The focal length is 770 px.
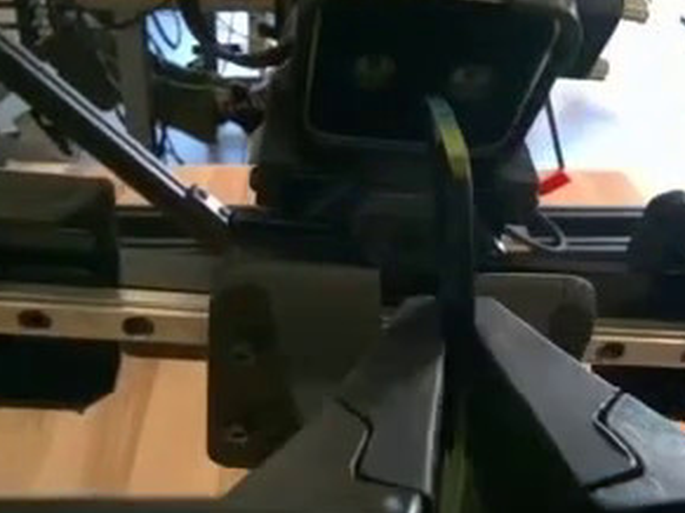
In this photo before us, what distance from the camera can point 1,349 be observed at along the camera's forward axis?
170 mm

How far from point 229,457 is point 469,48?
0.094m

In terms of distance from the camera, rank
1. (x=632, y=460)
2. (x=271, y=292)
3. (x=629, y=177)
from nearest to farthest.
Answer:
(x=632, y=460), (x=271, y=292), (x=629, y=177)

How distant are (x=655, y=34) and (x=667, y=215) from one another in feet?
14.600

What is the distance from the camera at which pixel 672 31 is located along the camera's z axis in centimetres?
411.4

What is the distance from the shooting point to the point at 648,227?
16.1 centimetres

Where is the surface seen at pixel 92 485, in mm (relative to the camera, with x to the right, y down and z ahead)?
(-124, 115, 399)

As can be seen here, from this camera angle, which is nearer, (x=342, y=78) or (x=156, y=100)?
(x=342, y=78)

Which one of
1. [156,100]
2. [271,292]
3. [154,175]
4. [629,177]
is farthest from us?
[156,100]

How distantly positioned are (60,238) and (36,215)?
0.016 m

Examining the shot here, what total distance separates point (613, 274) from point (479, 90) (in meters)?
0.052

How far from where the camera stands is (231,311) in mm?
136

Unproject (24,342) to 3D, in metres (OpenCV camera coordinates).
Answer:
(-0.069, 0.018, 0.172)

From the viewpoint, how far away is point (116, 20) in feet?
4.901

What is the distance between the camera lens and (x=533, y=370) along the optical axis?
3.16 inches

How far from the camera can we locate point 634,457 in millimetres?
63

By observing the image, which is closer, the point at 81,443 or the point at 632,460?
the point at 632,460

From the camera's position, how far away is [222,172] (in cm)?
69.6

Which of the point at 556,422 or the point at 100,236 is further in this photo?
the point at 100,236

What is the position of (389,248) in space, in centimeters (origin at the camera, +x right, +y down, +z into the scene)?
(1.0, -0.2, 15.5)

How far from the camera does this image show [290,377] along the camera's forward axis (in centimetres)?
13.7

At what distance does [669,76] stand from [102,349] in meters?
3.754
